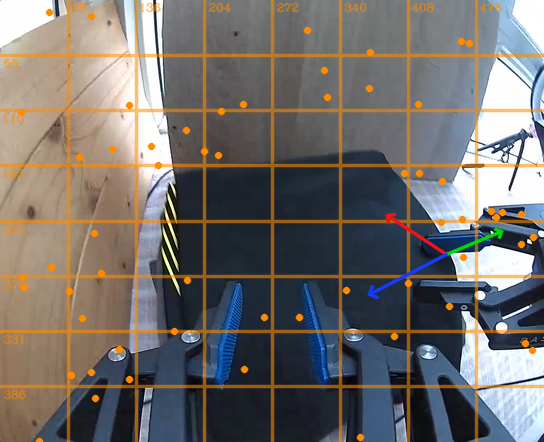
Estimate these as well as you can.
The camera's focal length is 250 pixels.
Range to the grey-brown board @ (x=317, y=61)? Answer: 26.3 centimeters
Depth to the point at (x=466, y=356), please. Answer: 23.4 centimeters
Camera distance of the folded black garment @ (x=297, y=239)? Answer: 20.7 centimeters
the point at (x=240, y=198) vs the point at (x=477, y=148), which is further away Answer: the point at (x=477, y=148)
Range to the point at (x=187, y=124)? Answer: 29.5 centimeters
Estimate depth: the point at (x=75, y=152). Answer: 18.0 centimeters
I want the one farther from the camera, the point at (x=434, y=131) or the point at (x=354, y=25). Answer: the point at (x=434, y=131)
